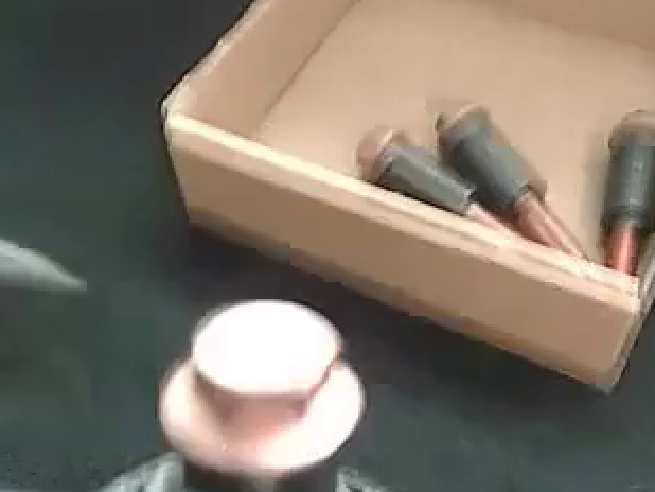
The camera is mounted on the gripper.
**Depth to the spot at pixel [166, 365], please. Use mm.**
301 millimetres

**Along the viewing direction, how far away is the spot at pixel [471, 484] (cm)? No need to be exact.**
27 centimetres

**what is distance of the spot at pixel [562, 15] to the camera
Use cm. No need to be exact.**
39 centimetres

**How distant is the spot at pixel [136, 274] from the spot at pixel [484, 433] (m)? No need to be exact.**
0.13 metres

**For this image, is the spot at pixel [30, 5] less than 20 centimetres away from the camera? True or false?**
False

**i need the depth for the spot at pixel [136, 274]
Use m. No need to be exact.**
0.32 metres

